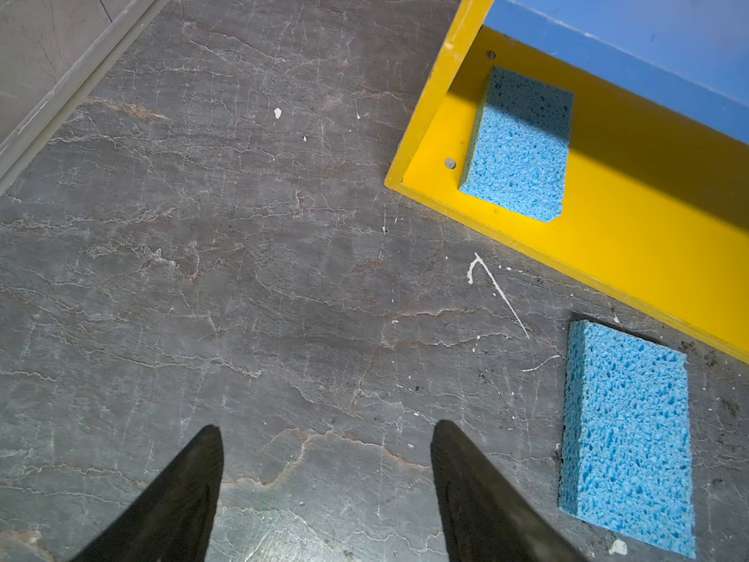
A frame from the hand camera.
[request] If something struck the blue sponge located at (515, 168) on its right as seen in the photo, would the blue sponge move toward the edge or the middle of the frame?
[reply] The middle
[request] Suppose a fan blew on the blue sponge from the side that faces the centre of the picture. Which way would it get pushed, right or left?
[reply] Right
